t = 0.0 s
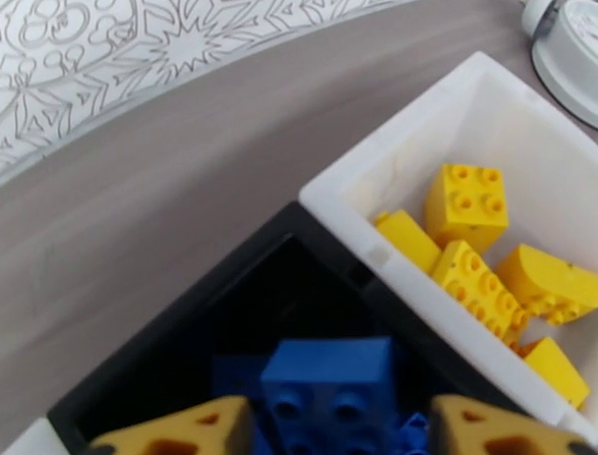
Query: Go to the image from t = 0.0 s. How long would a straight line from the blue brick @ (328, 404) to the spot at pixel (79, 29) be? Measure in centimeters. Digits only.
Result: 26.1
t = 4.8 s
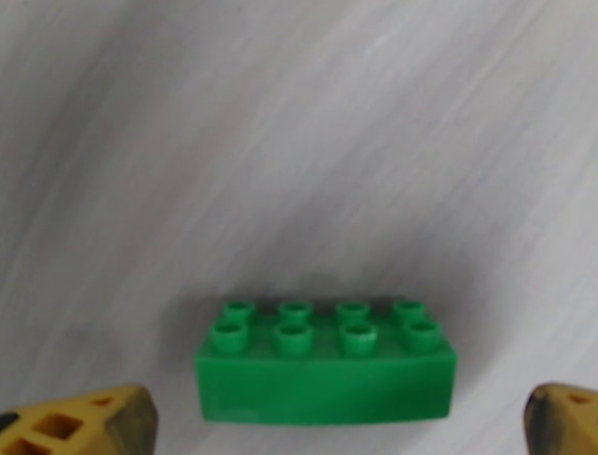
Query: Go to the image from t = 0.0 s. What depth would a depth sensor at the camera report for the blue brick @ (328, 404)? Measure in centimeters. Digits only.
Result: 10.2
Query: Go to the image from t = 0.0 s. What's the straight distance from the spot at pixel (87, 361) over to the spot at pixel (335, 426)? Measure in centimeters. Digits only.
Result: 15.7
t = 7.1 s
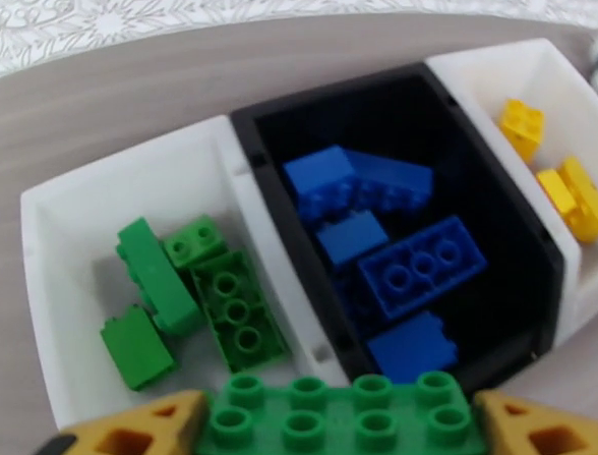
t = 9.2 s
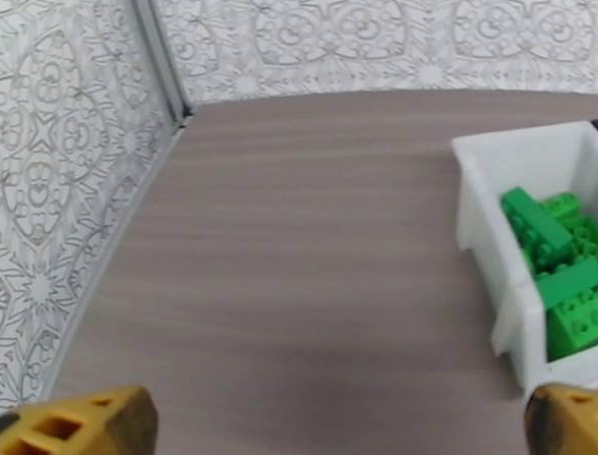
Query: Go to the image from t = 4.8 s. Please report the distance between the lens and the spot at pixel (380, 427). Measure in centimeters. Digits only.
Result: 13.1
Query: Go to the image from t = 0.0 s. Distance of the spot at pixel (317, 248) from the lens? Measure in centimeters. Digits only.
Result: 14.0
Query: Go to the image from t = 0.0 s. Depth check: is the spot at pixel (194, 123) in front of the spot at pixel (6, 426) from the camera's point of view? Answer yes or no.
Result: No
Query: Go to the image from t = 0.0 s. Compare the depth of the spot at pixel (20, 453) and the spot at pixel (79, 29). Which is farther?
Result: spot at pixel (79, 29)
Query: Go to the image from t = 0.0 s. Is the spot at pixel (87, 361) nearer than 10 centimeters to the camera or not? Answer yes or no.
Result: No
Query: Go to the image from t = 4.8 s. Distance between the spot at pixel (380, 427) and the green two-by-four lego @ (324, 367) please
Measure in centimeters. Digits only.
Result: 5.6
